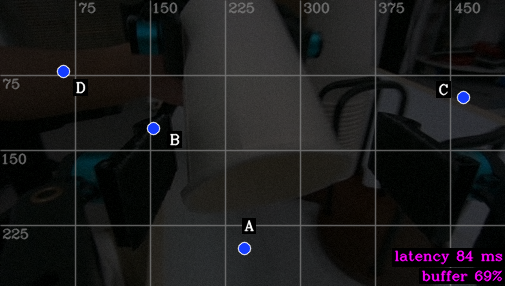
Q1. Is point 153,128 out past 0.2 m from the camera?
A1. nope

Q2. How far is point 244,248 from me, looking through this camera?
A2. 0.23 m

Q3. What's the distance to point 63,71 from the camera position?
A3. 0.27 m

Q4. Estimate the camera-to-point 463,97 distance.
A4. 2.08 m

